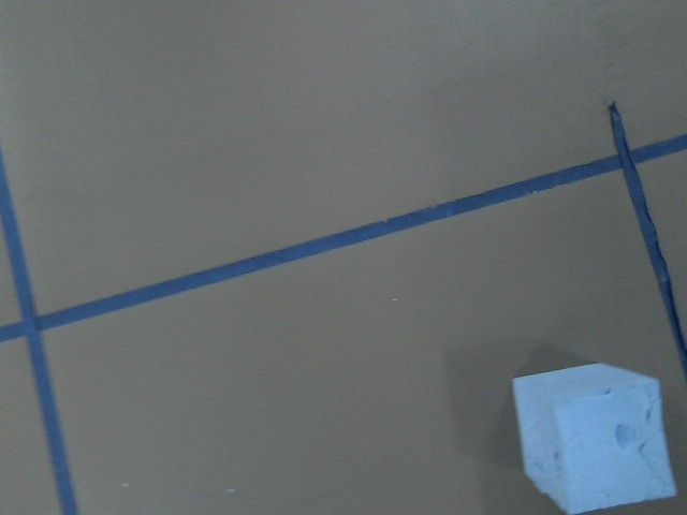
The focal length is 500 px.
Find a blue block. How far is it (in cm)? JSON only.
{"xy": [590, 418], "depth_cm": 25.7}
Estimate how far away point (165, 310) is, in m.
0.313
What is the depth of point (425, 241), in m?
0.320
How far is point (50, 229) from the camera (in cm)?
31.4
